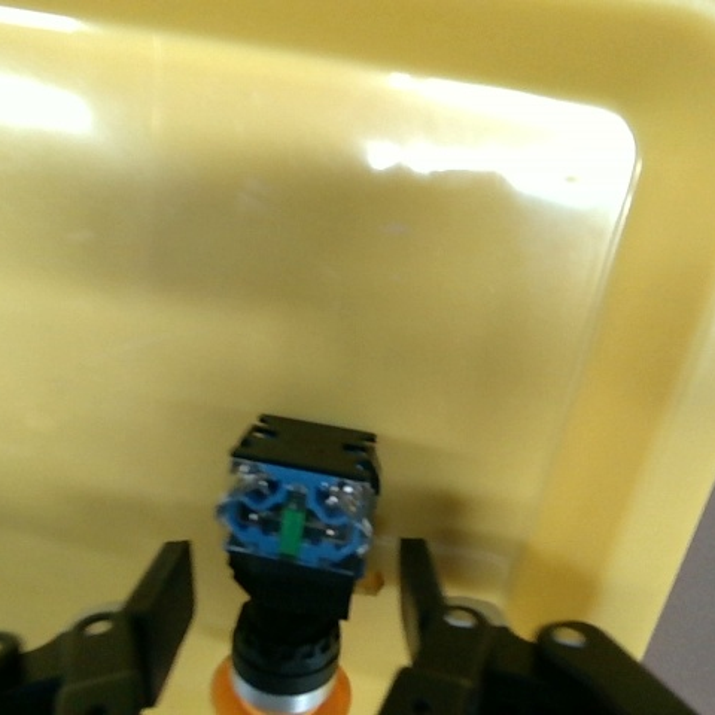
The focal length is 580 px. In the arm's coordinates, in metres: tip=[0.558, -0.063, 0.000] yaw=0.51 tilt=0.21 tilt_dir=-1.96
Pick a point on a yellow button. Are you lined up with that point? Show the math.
Yellow button: pixel (297, 525)
Going straight down, the gripper lands at: (294, 569)
Gap right in the picture ~ 0.007 m
Gap up in the picture ~ 0.028 m
Picture right, in the arm's axes = (cos(yaw), sin(yaw)) = (cos(0.51), sin(0.51)) = (0.873, 0.488)
Picture up, in the arm's axes = (-sin(yaw), cos(yaw)) = (-0.488, 0.873)
Move = gap right * picture right + gap up * picture up = 0.007 * (0.873, 0.488) + 0.028 * (-0.488, 0.873) = (-0.008, 0.028) m
Target = tip + move = (0.558, -0.063) + (-0.008, 0.028) = (0.550, -0.035) m
Length of the move = sqrt((-0.008)**2 + 0.028**2) = 0.029 m
Lined up (within 0.02 m)? 0.029 >= 0.02, so no
